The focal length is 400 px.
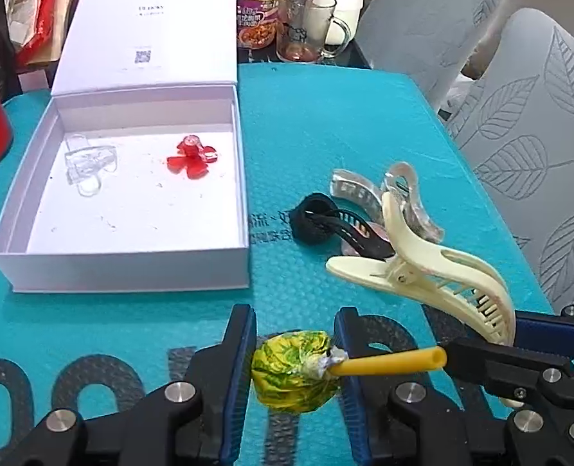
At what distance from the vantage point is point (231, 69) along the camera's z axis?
42.2cm

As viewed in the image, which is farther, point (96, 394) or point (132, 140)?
point (132, 140)

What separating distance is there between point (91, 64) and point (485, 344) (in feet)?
1.54

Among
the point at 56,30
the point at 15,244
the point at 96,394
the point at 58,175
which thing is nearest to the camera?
the point at 96,394

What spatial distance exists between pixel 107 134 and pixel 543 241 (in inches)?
22.82

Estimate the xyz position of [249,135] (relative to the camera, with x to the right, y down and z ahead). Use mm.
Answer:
(-44, -113, 451)

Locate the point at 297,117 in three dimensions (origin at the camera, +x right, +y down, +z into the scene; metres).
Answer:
(0.014, -0.144, 0.476)

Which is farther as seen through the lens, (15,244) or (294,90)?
(294,90)

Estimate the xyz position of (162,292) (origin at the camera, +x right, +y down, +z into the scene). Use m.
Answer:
(-0.106, 0.052, 0.323)

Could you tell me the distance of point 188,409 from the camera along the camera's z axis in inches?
3.00

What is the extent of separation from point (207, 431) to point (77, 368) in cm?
25.8

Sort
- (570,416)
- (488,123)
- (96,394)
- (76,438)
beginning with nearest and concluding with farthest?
(76,438), (570,416), (96,394), (488,123)

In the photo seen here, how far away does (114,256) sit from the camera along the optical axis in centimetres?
27.7

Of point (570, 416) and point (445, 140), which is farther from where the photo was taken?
point (445, 140)

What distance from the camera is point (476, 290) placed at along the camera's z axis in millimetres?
131

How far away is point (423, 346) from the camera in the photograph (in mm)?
320

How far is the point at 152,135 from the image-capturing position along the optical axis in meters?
0.43

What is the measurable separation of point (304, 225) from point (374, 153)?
16.5cm

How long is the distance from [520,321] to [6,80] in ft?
2.04

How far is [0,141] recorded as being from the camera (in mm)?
381

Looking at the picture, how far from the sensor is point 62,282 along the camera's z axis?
295 millimetres

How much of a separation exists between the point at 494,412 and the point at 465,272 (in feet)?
0.79

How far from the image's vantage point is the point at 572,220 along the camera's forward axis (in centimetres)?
42.1
